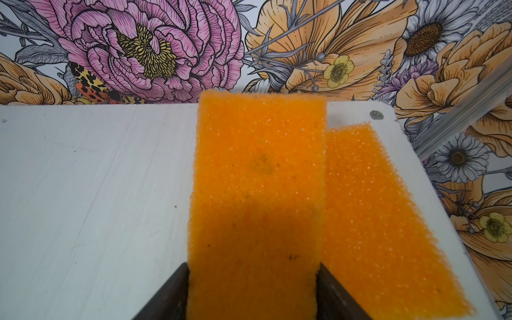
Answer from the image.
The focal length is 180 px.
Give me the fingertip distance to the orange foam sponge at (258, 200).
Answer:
0.042m away.
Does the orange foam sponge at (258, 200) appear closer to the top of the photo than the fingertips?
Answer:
Yes.
